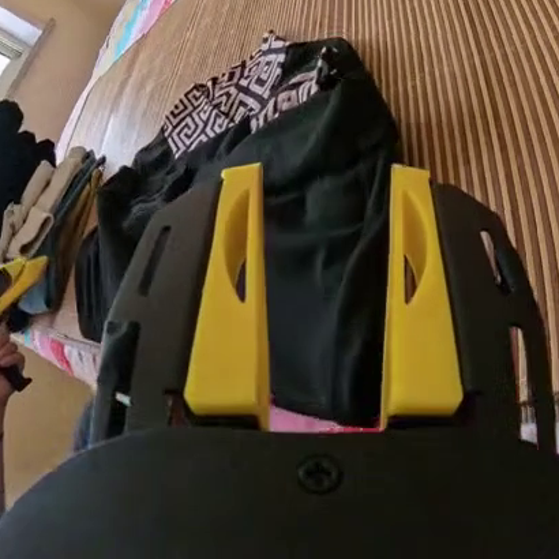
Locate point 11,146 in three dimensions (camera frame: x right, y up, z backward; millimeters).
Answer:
(-630, 265, -734)

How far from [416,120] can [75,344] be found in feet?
2.098

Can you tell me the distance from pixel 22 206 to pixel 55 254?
132 mm

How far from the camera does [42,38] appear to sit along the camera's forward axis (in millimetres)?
1573

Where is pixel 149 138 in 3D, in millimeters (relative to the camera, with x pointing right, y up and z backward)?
(-245, 248, -651)

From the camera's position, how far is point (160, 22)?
0.887 m

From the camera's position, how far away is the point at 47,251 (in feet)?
2.394

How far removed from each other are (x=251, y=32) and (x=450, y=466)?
0.610 meters

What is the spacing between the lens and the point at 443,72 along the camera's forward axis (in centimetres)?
25.5

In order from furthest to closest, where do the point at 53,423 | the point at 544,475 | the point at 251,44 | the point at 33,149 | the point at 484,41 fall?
the point at 53,423, the point at 33,149, the point at 251,44, the point at 484,41, the point at 544,475

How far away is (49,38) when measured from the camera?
1603 mm

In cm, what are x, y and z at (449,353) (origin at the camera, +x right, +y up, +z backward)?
(3.2, -1.6, -7.0)

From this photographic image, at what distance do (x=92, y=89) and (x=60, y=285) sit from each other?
885 millimetres

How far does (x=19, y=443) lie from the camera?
5.208 feet

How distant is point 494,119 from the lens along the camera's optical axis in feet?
0.717

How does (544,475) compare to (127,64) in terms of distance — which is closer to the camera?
(544,475)

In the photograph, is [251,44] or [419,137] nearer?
[419,137]

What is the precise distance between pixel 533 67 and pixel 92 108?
4.255 feet

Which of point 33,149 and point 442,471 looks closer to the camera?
point 442,471

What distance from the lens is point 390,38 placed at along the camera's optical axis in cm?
30.1

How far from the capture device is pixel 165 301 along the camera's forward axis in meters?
0.082

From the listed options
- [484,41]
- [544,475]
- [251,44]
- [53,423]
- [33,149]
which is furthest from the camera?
[53,423]

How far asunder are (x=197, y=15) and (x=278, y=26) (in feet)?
1.212
